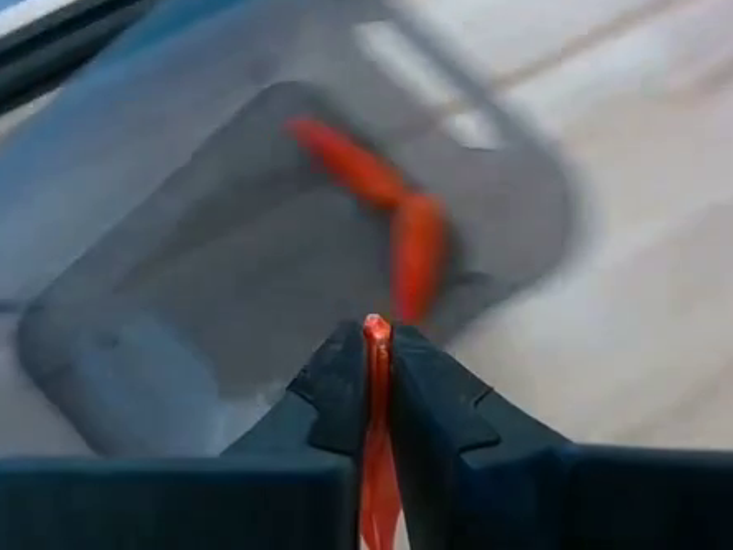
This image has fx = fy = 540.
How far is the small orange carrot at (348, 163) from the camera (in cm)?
23.8
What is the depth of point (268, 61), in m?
0.240
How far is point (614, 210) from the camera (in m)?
0.233
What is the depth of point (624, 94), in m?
0.239
